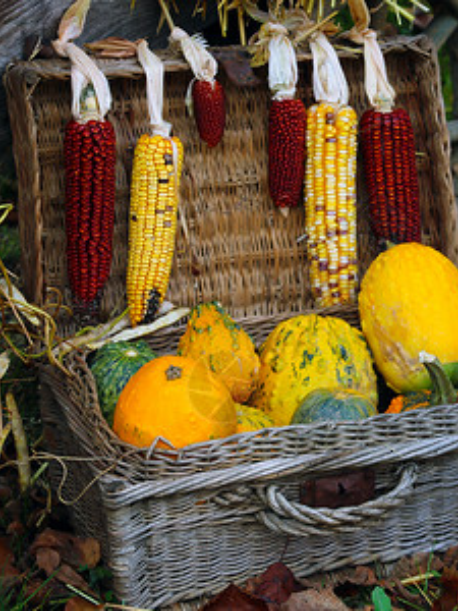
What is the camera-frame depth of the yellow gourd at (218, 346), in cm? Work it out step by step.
Edges: (188, 319), (258, 378)
Actual size across the view ≈ 20.2 cm
Size in the image = √((258 − 188)² + (378 − 319)²) = 92 px
Focal length ≈ 1010 px
Depth = focal length × actual size ÷ size in the image = 1010 × 20.2 ÷ 92 = 221.8 cm
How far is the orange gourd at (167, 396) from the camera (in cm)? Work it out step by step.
Edges: (113, 414), (236, 414)
Actual size across the view ≈ 23.9 cm
Size in the image = 236 − 113 = 123 px
Depth = focal length × actual size ÷ size in the image = 1010 × 23.9 ÷ 123 = 196.3 cm
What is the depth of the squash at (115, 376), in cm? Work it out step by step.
Edges: (146, 343), (101, 412)
Actual size across the view ≈ 17.8 cm
Size in the image = √((146 − 101)² + (412 − 343)²) = 82 px
Depth = focal length × actual size ÷ size in the image = 1010 × 17.8 ÷ 82 = 219.2 cm
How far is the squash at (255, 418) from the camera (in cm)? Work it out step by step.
Edges: (236, 425), (275, 425)
Actual size across the view ≈ 8.1 cm
Size in the image = 275 − 236 = 39 px
Depth = focal length × actual size ÷ size in the image = 1010 × 8.1 ÷ 39 = 209.8 cm
